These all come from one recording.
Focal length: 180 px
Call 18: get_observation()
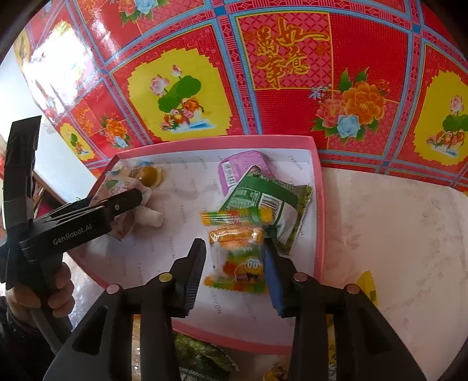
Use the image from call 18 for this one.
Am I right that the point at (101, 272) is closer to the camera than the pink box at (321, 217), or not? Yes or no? no
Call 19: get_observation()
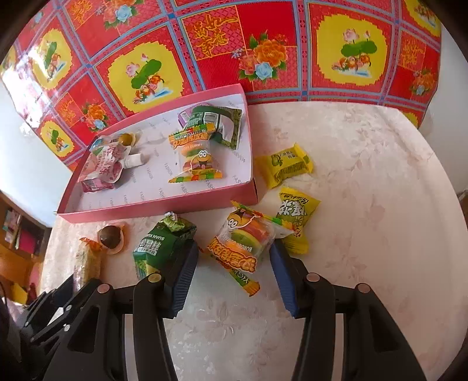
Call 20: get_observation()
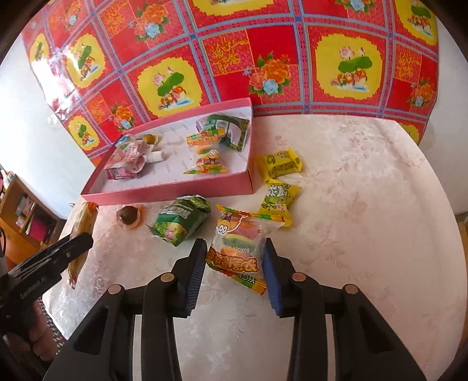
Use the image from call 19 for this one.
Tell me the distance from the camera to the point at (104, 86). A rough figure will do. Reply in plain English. In camera coordinates, the point at (104, 86) has a depth of 18 centimeters.
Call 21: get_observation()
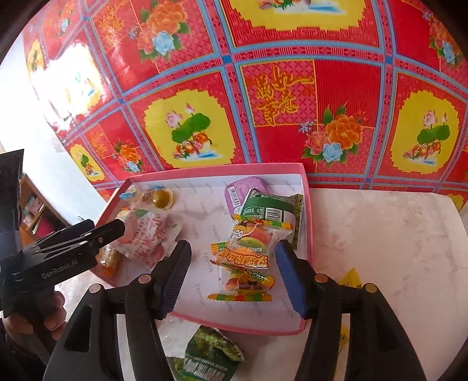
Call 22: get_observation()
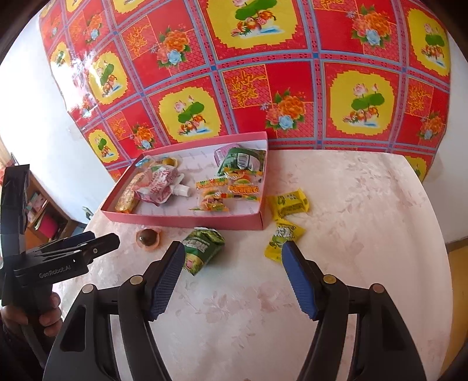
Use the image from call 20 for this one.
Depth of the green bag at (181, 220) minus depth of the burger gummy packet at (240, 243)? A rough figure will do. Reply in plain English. The distance from the camera to the green bag at (181, 220) exceeds that to the burger gummy packet at (240, 243) by 2 centimeters.
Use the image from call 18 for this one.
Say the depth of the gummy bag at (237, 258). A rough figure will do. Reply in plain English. The estimated depth of the gummy bag at (237, 258) from the camera is 11 centimeters.
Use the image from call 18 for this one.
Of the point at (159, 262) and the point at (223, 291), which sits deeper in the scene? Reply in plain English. Checking the point at (159, 262) against the point at (223, 291), the farther from the camera turns out to be the point at (159, 262).
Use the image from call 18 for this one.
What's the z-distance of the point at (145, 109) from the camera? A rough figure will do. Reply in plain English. The range from the camera to the point at (145, 109) is 17 centimeters.
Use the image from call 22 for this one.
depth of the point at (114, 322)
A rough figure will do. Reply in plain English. Relative to the camera, the point at (114, 322) sits at a depth of 15 centimeters.
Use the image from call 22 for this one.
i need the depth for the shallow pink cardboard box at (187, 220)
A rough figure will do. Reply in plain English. The camera sees the shallow pink cardboard box at (187, 220) at a depth of 20 centimeters.
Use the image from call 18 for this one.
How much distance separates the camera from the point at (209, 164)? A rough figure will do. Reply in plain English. The point at (209, 164) has a depth from the camera of 20 centimeters.
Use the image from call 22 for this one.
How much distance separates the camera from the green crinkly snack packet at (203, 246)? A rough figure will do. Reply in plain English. The green crinkly snack packet at (203, 246) lies at roughly 16 centimeters from the camera.
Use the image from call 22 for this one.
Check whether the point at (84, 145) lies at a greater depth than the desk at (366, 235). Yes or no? yes
